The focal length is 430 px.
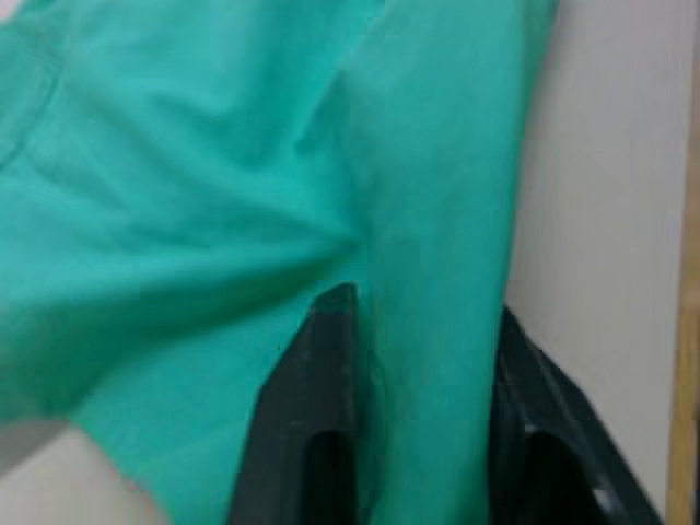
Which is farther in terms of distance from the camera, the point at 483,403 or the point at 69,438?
the point at 69,438

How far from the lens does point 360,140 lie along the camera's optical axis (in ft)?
0.303

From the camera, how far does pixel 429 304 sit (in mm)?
70

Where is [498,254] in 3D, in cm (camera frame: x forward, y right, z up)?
(7.1, 2.5, 0.1)

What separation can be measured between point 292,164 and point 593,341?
0.081 meters

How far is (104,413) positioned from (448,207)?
0.305 feet

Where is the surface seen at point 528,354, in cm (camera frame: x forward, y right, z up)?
(6.3, 2.6, -1.4)

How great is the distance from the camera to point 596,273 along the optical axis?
10.2 centimetres

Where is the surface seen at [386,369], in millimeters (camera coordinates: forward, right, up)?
(75, 6, -19)

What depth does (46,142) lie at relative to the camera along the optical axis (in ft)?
0.447

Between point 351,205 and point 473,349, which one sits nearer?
point 473,349

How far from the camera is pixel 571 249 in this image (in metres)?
0.104

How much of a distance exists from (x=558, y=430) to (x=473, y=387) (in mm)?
12

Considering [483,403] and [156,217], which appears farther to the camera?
[156,217]

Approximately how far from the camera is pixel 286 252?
3.88 inches

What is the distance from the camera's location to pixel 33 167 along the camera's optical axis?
134 mm

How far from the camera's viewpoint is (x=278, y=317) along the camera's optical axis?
0.325 feet

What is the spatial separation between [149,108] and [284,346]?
0.079m

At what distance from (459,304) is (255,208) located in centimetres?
5.7

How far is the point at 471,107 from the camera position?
81mm

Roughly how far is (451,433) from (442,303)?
0.019 meters
